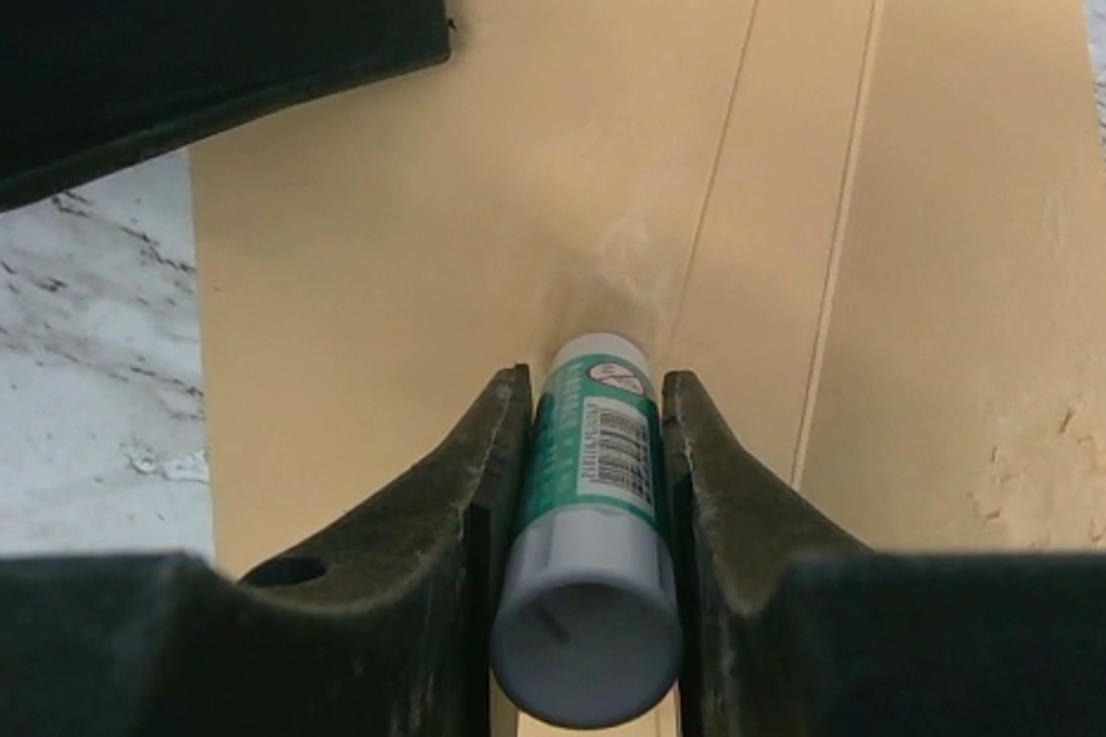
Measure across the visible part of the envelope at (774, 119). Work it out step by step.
Real span ≈ 14.3 cm
Edge pixels: (229, 134), (1096, 111)
Span in the image = sqrt((1096 - 229)^2 + (134 - 111)^2) = 867 px
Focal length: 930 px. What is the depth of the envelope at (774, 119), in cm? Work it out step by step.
Depth = focal length * real span / span in the image = 930 * 14.3 / 867 = 15.3 cm
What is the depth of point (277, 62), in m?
0.121
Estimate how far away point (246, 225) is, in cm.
15.8
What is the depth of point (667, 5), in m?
0.144
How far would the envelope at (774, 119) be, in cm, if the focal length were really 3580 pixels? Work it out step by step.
Depth = focal length * real span / span in the image = 3580 * 14.3 / 867 = 59.0 cm
